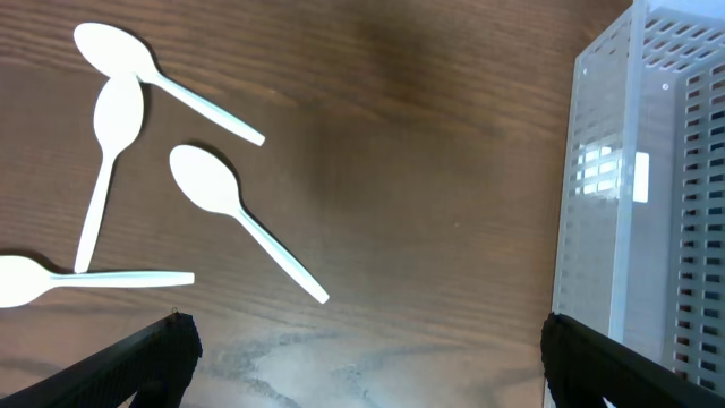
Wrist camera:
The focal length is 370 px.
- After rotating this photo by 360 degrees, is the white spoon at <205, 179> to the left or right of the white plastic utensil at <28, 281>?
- Right.
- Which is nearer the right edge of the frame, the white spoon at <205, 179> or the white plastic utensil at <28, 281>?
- The white spoon.
